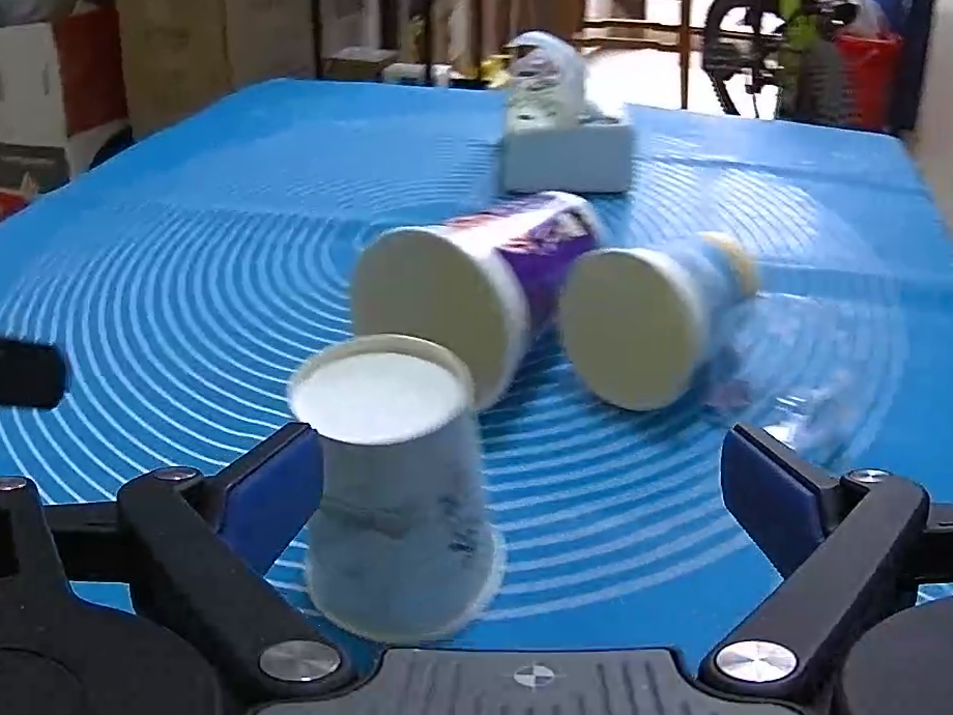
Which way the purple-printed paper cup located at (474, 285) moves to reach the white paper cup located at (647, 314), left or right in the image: right.
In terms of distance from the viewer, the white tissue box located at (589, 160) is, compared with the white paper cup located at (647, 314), farther.
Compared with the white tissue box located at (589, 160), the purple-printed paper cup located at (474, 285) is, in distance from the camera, closer.
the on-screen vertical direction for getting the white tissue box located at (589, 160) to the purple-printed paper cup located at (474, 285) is down
